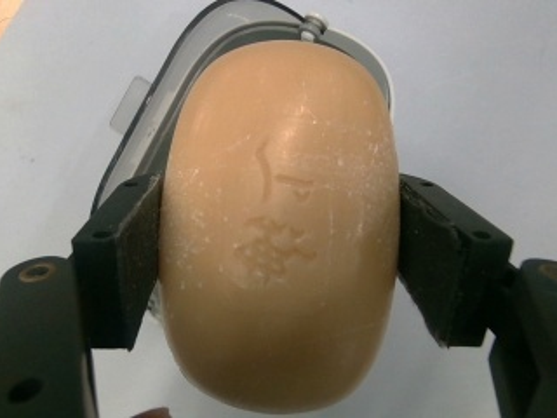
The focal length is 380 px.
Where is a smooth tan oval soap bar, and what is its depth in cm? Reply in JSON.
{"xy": [279, 206], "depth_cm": 8.0}
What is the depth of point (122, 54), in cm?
20.0
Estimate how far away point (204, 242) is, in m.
0.084
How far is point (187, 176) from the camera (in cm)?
8.9
